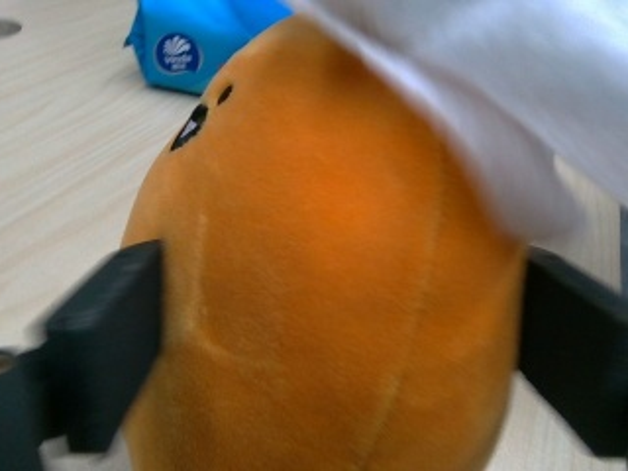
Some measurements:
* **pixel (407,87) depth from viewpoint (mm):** 71
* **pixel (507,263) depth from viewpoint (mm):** 77
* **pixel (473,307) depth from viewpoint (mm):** 73
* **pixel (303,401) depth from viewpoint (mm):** 70
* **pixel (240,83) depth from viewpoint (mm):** 82
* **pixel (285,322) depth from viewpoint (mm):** 69
